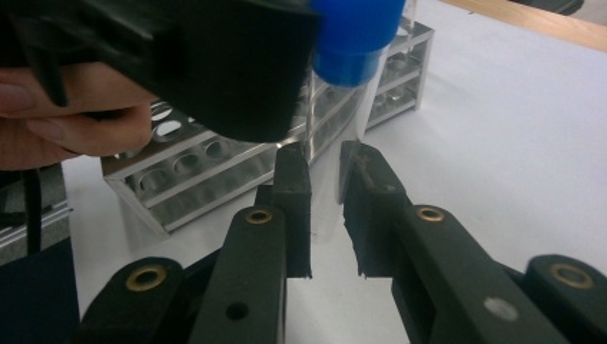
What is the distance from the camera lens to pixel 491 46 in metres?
0.336

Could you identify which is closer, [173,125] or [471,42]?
[173,125]

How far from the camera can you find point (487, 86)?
293 millimetres

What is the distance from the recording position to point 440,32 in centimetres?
36.8

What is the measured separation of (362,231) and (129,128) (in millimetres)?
108

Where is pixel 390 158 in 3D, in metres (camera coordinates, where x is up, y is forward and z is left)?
(0.012, 0.248, -0.070)

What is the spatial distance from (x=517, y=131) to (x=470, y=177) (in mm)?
68

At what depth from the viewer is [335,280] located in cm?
19.0

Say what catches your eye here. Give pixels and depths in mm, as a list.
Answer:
- cap [355, 36]: 51 mm
- tube [342, 158]: 78 mm
- metal rack [214, 172]: 210 mm

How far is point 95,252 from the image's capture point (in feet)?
0.738

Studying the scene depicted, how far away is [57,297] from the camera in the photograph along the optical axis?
0.807 feet

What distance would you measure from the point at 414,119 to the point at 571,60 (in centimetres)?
18.0

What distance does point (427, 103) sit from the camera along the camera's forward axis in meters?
0.286

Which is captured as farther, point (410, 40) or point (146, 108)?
point (410, 40)

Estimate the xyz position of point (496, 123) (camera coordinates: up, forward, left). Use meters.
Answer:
(0.041, 0.260, -0.163)

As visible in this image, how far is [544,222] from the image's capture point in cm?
19.7

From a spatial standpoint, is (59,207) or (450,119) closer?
(450,119)

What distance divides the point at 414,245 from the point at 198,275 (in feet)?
0.156
